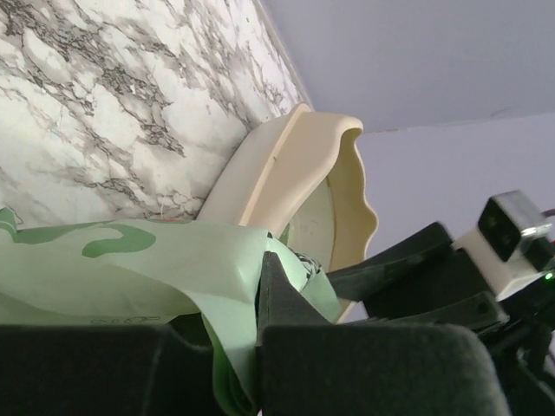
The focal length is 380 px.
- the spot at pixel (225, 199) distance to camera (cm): 40.5
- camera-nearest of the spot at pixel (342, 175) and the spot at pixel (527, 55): spot at pixel (342, 175)
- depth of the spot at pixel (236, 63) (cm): 53.9
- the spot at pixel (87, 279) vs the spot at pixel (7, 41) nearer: spot at pixel (87, 279)
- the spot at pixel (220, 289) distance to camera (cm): 10.1
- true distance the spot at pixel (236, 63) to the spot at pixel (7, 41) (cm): 33.4
